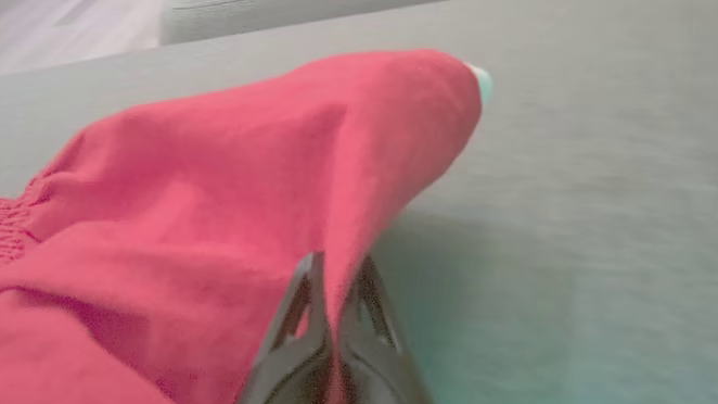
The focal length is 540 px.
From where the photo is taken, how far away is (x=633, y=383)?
0.12m

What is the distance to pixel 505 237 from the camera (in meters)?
0.15

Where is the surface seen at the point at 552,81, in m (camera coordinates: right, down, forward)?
(0.072, -0.045, 0.206)

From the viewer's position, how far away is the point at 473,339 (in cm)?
13.4

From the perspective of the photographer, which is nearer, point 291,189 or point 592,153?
point 291,189

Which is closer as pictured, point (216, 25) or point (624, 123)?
point (624, 123)

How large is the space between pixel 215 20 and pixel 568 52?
38.6cm

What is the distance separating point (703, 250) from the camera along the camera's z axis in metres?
0.14

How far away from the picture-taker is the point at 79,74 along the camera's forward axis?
0.35m

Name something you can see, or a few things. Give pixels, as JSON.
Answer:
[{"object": "red cloth", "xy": [156, 257]}]

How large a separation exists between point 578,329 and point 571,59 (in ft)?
0.41

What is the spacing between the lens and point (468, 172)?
6.99 inches

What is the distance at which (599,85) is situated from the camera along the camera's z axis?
0.20 meters

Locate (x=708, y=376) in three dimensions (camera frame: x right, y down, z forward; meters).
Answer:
(0.075, 0.038, 0.116)

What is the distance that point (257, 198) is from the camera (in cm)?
12.1

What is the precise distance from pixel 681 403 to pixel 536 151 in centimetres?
8.8

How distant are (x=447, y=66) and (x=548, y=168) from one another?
2.48 inches

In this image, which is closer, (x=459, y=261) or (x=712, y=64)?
(x=459, y=261)
